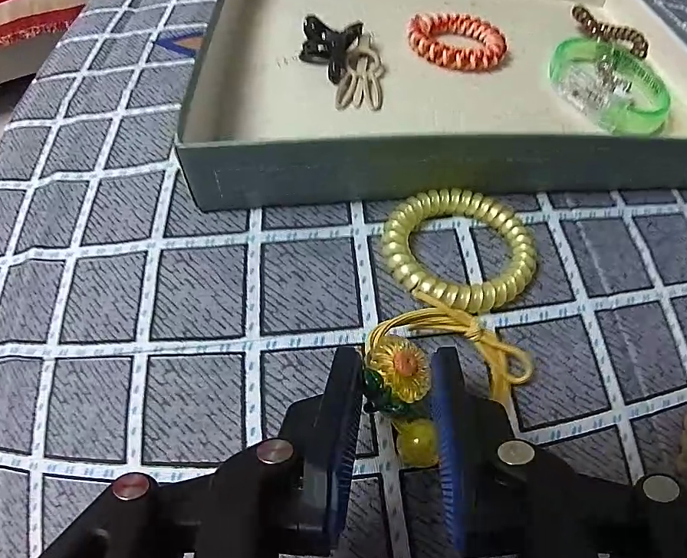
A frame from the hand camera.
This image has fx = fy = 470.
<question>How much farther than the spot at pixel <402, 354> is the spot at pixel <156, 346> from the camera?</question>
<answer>~0.9 inches</answer>
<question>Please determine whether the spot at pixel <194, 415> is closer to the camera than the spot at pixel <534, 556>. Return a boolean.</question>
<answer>false</answer>
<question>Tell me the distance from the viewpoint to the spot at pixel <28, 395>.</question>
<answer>~5.5 inches</answer>
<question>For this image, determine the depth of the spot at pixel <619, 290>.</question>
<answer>~6.3 inches</answer>
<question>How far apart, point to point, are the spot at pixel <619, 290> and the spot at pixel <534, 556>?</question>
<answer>~5.3 inches</answer>
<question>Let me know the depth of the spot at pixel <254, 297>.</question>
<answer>~6.4 inches</answer>
